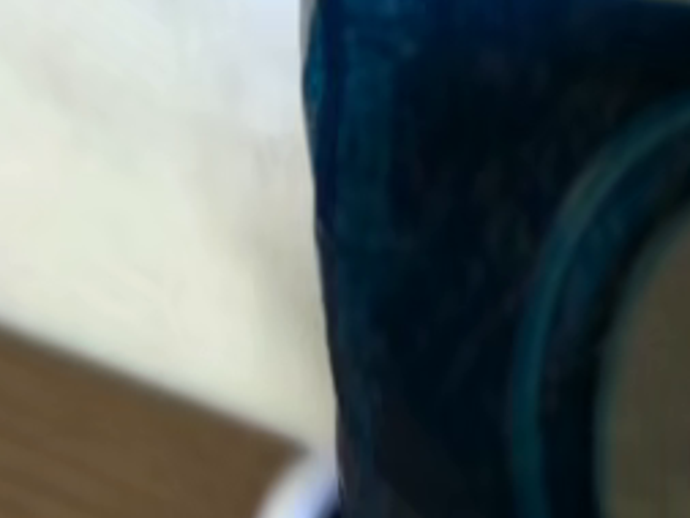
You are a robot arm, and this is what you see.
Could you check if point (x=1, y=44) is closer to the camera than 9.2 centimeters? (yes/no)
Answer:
No
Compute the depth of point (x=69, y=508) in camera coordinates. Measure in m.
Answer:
0.225 meters
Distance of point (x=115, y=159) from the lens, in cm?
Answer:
19.7 centimeters
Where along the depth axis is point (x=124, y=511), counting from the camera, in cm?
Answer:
22.8 centimeters
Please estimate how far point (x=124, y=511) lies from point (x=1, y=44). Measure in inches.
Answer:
4.4 inches
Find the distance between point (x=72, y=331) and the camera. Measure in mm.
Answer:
245 millimeters
